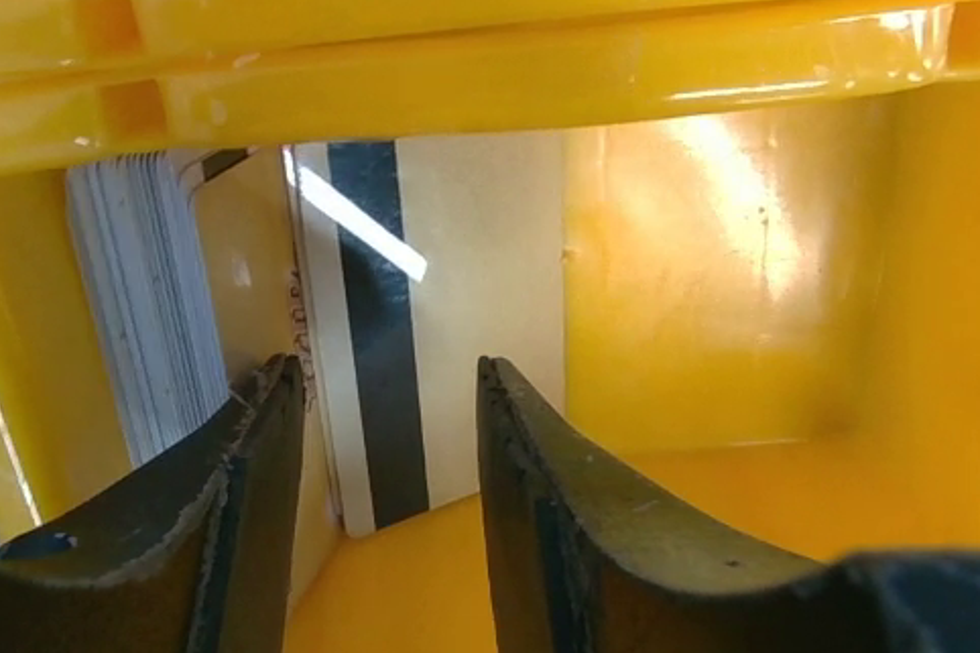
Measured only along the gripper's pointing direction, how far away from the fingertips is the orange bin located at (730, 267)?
Depth-wise, along the approach, the orange bin located at (730, 267) lies in front of the fingers by 3.2 cm.

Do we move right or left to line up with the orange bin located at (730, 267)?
For alignment with the orange bin located at (730, 267), the direction of travel is right.

